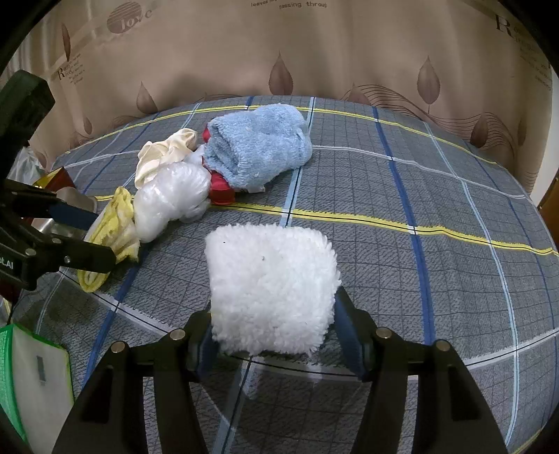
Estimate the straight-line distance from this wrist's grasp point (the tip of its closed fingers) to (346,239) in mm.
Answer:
61

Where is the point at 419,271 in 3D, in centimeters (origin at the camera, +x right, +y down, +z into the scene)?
(9.9, 2.5, 12.6)

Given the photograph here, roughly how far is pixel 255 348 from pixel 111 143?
48.7 cm

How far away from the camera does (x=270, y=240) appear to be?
107mm

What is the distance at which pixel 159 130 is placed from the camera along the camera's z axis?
1.018ft

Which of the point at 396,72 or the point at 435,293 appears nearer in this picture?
the point at 435,293

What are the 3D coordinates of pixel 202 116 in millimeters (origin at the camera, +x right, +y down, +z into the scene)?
(-128, -205, 309)

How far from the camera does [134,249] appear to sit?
0.129 meters

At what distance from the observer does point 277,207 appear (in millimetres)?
171

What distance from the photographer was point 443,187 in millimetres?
186

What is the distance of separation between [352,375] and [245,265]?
0.080 metres

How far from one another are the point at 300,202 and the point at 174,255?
107 millimetres

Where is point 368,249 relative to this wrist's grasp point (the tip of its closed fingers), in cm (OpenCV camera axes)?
(6.2, -2.8, 1.2)

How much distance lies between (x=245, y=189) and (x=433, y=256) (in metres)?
0.162

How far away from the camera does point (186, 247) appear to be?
5.90 inches

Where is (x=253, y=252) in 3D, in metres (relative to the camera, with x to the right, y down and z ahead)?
(-0.012, 0.007, 0.101)

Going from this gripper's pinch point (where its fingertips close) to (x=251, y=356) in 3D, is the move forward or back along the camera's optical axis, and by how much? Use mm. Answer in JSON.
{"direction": "back", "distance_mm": 28}

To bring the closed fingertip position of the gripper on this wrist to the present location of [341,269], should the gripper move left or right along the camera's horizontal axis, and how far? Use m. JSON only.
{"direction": "right", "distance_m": 0.039}

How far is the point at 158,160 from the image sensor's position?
19.1 cm

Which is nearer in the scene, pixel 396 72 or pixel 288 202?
pixel 288 202

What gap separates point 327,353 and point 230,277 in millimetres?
65

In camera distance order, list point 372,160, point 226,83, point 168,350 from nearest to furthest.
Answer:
point 168,350
point 372,160
point 226,83

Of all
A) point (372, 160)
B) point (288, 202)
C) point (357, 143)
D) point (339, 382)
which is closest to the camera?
point (339, 382)

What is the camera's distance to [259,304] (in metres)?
0.092

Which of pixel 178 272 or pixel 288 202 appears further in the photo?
pixel 288 202

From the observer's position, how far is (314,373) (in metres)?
0.094

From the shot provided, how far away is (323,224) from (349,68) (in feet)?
0.971
